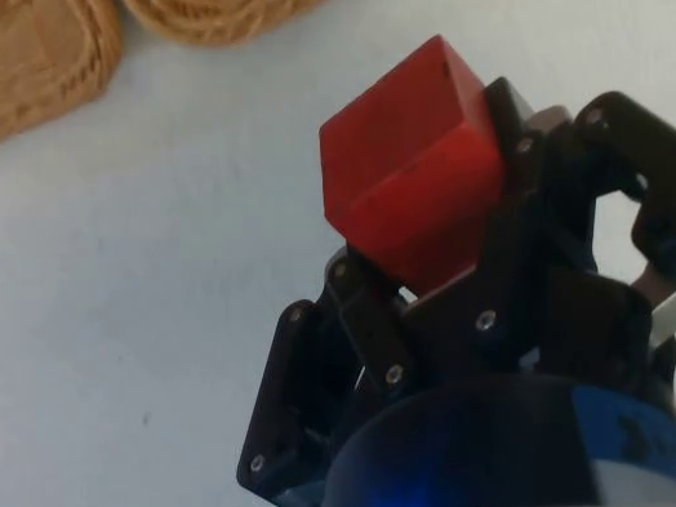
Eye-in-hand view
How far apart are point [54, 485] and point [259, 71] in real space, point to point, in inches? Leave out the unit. 16.2
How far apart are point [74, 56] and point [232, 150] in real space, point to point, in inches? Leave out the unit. 4.7
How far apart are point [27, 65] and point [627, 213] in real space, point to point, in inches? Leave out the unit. 13.9
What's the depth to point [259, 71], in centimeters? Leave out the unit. 40.6
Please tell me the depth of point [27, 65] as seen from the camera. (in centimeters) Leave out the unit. 35.3
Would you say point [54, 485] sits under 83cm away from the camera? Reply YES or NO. YES.
